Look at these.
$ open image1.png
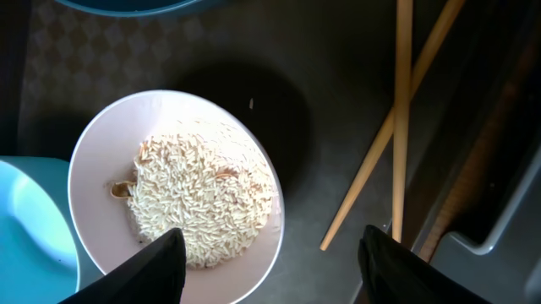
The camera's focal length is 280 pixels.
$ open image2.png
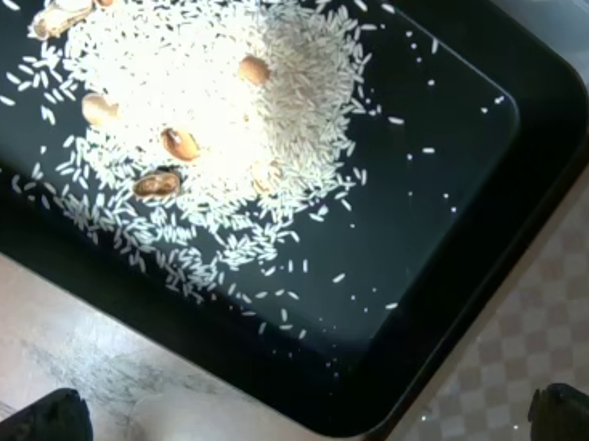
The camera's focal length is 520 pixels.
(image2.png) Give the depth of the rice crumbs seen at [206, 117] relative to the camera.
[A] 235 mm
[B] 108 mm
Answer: [A]
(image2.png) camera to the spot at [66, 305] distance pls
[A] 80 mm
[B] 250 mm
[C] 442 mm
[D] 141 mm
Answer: [B]
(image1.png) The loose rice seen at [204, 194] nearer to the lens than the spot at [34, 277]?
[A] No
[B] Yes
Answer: [B]
